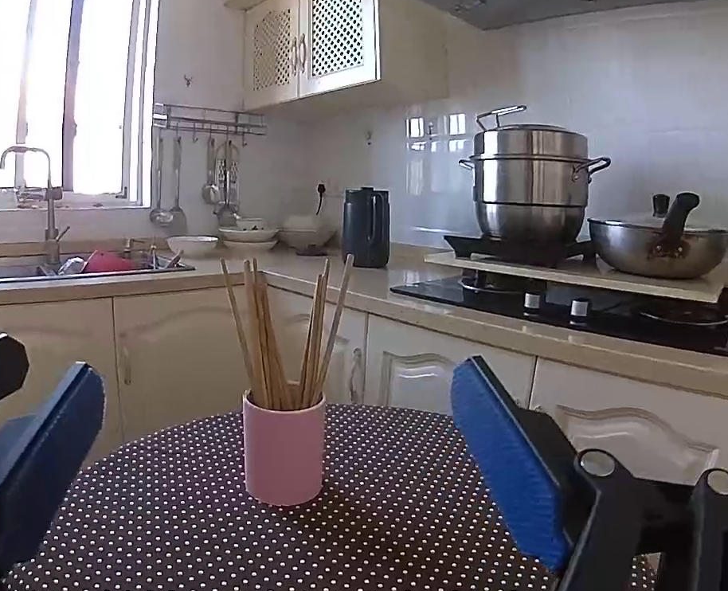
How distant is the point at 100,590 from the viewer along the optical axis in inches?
11.50

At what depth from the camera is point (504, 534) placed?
0.41 m

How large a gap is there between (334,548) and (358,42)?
51.42 inches

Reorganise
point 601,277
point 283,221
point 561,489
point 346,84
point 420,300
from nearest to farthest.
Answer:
point 561,489 → point 601,277 → point 420,300 → point 346,84 → point 283,221

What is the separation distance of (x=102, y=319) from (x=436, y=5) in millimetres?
1177

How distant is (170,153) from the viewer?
160.1cm

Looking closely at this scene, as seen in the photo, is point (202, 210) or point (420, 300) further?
point (202, 210)

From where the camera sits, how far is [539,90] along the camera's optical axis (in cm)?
125.0

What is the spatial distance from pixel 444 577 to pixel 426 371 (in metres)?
0.60

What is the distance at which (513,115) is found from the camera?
4.213 ft

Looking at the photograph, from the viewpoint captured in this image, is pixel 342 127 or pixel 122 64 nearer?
pixel 122 64

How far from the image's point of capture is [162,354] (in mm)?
1141

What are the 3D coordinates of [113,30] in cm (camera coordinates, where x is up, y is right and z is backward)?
(96.9, -90.1, -143.8)

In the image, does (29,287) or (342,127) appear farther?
(342,127)

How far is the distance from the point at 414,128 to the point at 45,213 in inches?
50.14

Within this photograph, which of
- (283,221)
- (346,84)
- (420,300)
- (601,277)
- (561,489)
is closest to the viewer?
(561,489)

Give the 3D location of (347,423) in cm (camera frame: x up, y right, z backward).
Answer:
(-17.2, -1.8, -64.4)

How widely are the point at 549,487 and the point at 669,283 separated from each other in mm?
838

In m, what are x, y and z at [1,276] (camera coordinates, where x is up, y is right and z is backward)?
(0.024, -1.053, -1.153)

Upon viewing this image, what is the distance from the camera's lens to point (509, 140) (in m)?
0.96

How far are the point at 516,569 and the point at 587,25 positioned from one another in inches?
50.80

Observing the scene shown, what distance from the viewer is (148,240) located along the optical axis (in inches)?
61.41

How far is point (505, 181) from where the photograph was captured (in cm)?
98.1
